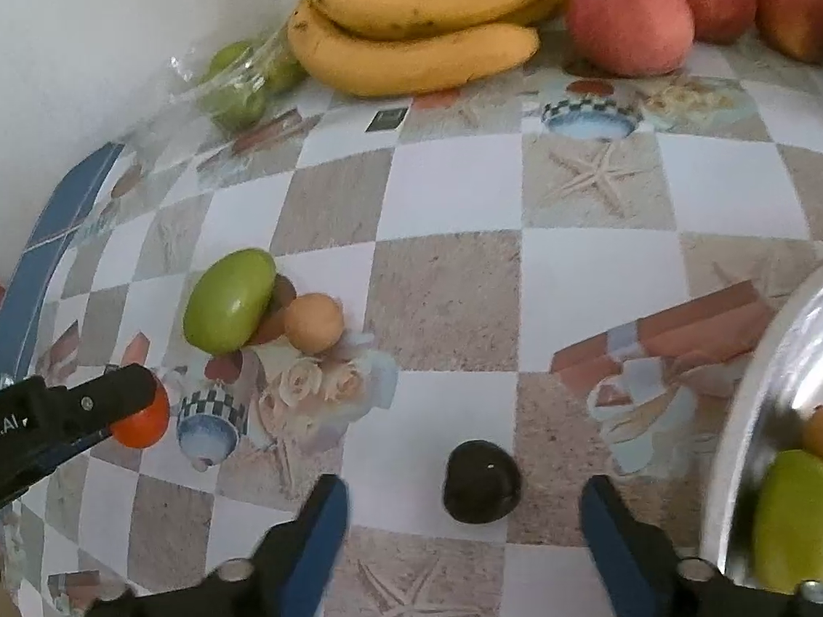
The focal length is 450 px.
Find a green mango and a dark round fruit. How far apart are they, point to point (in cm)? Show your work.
Green mango: at (230, 296), depth ~ 17.4 cm
Dark round fruit: at (484, 483), depth ~ 13.3 cm
Difference across the image ~ 12.6 cm
Depth difference = 17.4 - 13.3 = 4.1 cm
Total distance = sqrt(difference across the image**2 + depth difference**2) = sqrt(12.6**2 + 4.1**2) = 13.3 cm
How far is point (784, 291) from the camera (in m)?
0.142
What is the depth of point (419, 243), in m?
0.188
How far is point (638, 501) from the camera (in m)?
0.135
